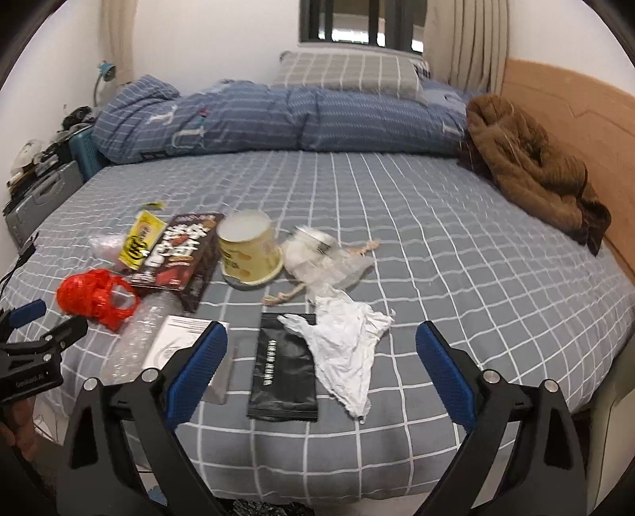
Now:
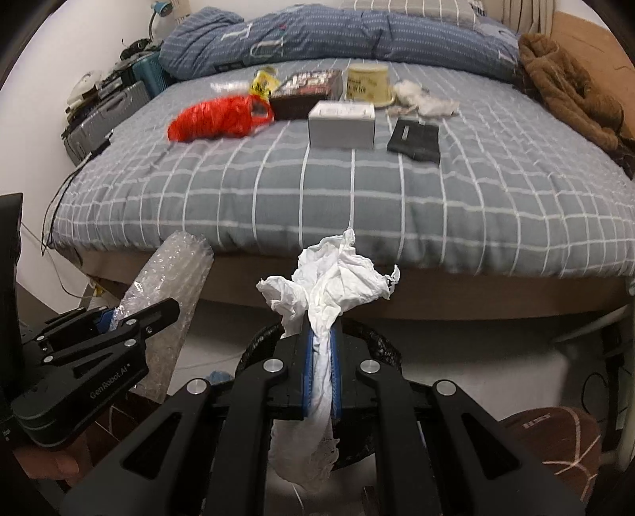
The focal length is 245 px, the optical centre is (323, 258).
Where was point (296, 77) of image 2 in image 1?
[170, 233]
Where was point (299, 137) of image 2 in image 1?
hidden
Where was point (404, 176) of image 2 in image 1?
[255, 446]
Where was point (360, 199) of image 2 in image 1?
[210, 469]
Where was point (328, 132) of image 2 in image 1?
hidden
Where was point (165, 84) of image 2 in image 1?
[98, 165]
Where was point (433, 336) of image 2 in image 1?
hidden
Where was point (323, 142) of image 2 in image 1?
hidden
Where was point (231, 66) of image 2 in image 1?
[156, 155]
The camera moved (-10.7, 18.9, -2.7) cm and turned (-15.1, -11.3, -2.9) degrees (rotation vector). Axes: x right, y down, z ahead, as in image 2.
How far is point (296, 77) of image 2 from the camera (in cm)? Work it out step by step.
Same point in image 1: (170, 233)
Lens distortion: too large to triangulate
Depth by eye: about 34.3 cm
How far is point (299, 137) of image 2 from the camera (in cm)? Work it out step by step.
Same point in image 1: hidden, so can't triangulate
Depth by eye: about 27.8 cm
